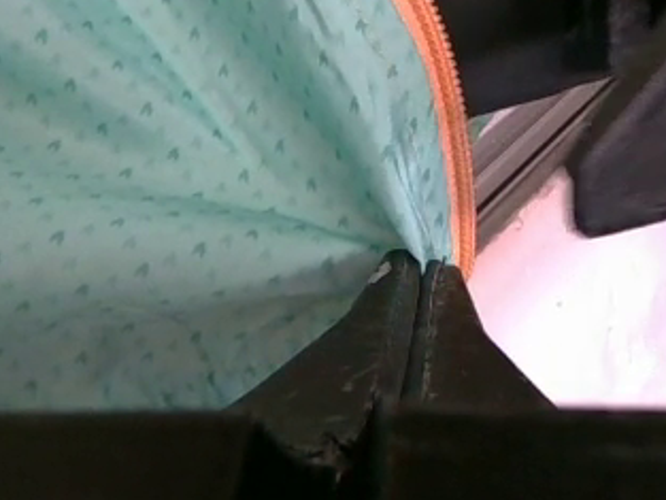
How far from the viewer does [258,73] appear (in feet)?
0.525

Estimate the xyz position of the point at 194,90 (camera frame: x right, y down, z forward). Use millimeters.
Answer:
(-27, -32, 170)

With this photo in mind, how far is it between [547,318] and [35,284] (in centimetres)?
22.0

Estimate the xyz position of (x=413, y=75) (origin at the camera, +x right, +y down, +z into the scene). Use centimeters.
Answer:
(1.4, -3.0, 14.1)

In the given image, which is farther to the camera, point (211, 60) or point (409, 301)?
point (211, 60)

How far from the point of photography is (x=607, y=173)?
0.108 meters

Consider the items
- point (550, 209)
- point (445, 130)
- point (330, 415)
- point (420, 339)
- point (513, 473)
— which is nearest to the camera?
point (513, 473)

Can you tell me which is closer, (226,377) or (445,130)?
(445,130)

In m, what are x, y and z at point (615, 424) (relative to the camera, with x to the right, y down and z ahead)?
(0.011, 0.007, 0.033)

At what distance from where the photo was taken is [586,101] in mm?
350

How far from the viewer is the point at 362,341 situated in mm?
103

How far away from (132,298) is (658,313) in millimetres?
306

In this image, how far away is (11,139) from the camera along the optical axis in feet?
0.550

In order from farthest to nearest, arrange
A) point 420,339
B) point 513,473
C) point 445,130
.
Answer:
1. point 445,130
2. point 420,339
3. point 513,473

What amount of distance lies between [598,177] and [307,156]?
0.210ft

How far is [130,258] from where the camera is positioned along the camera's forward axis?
166mm

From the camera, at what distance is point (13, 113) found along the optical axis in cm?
17.0

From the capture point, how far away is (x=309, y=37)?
0.483 ft

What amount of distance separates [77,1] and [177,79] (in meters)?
0.025

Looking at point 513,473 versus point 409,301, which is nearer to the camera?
point 513,473

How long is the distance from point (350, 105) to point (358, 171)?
0.012 m

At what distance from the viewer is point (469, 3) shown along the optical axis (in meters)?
0.162

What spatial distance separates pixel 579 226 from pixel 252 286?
0.242ft
